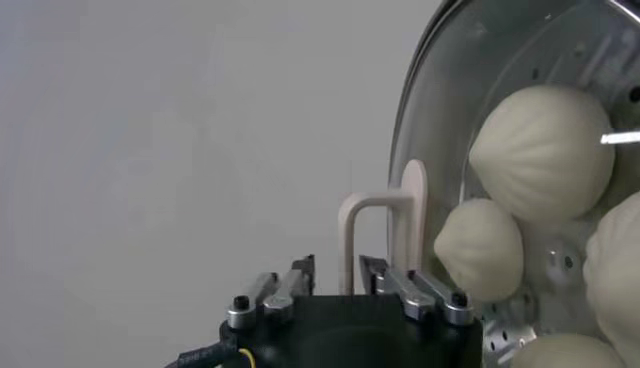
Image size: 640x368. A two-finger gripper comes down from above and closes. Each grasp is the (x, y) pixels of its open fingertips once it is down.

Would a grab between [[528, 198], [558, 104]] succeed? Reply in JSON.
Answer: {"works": false, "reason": "too_narrow"}

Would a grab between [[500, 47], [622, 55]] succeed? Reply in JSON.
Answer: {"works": false, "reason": "misses"}

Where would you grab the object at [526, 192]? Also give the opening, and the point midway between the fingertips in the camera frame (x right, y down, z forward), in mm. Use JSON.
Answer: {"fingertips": [[518, 220], [571, 73]], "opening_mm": 87, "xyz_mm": [124, -18, 184]}

